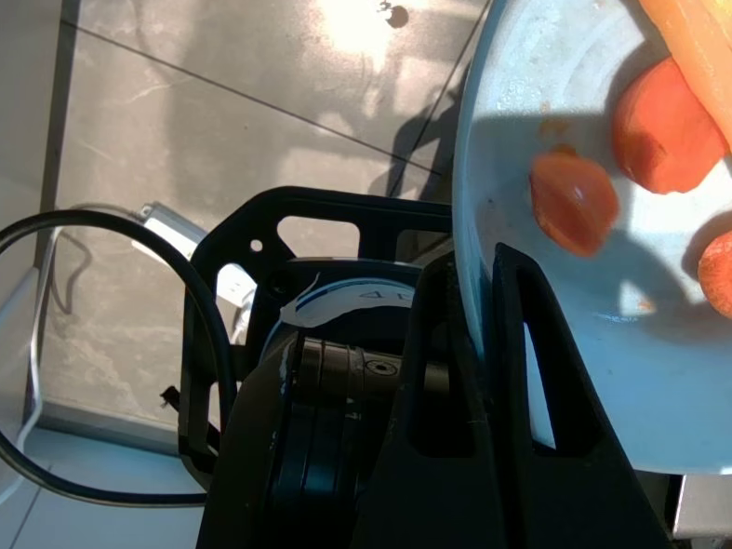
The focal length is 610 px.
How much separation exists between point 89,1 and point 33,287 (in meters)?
0.31

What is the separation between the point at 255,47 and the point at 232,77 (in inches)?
1.61

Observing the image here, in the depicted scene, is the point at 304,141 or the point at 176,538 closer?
the point at 304,141

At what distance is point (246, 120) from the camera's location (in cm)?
69.4

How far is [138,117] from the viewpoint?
0.70m

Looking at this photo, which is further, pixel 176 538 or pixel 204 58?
pixel 176 538

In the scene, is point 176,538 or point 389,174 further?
point 176,538

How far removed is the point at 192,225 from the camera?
0.77m

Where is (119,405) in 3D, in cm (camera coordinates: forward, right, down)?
(97.1, -38.0, 20.4)

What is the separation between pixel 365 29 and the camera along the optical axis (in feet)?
2.07

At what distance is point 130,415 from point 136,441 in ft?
0.17

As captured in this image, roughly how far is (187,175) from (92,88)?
0.13 metres

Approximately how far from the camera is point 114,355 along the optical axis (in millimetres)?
907

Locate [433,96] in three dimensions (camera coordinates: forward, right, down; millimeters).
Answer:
(669, 75, -194)

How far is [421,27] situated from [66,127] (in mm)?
401

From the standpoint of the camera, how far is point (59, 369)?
925 millimetres

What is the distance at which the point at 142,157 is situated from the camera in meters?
0.73

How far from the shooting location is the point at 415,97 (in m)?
0.67

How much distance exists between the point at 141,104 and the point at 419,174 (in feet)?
1.02

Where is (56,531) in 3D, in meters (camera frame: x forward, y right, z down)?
(0.818, -0.404, 0.338)

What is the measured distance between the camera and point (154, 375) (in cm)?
93.1
